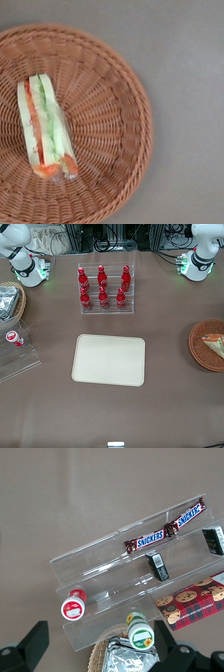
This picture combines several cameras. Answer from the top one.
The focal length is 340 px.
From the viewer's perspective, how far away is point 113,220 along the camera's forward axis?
0.542 metres

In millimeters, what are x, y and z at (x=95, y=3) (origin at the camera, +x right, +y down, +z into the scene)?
(-25, -154, 504)

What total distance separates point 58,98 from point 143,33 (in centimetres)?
15.5

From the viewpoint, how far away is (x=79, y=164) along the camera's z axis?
511 mm

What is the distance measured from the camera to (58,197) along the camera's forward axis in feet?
1.673

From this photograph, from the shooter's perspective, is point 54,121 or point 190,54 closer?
point 54,121

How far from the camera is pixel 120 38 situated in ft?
1.675

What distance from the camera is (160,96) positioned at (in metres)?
0.522

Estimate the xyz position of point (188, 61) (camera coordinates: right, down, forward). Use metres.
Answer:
(0.109, -0.072, 0.518)

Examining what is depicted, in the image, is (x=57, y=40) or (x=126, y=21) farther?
(x=126, y=21)

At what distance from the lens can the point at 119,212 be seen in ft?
1.774

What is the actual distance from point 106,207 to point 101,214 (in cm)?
1.3

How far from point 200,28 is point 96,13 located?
0.491ft

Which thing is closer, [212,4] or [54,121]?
[54,121]

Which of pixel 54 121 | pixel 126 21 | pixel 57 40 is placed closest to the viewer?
pixel 54 121

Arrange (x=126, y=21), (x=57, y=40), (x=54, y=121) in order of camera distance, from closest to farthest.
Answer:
(x=54, y=121), (x=57, y=40), (x=126, y=21)

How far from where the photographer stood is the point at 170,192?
0.541 m

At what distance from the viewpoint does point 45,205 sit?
0.505 meters

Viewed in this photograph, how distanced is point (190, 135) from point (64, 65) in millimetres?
214

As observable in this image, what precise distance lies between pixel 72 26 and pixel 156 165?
243 mm

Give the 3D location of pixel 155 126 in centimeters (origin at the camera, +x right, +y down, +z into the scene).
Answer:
(6.4, 2.2, 52.7)

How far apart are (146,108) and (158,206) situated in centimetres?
17.0

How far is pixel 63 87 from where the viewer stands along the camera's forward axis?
19.63 inches
